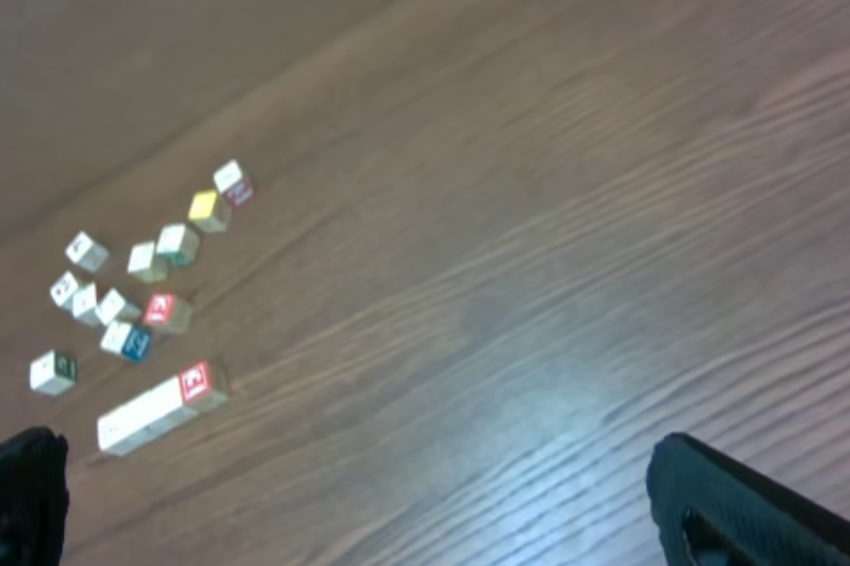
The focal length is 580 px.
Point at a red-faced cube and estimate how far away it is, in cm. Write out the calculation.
Pixel: (170, 311)
Edge pixels: (148, 307), (189, 320)
Apparent size = √((189 - 148)² + (320 - 307)²) = 43 px
True size ≈ 4.1 cm
Depth = focal length · true size / apparent size = 580 · 4.1 / 43 = 55.3 cm
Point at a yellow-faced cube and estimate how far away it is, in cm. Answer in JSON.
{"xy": [209, 213], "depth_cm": 60.6}
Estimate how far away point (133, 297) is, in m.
0.635
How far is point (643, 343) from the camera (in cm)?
40.1
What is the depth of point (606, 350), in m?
0.409
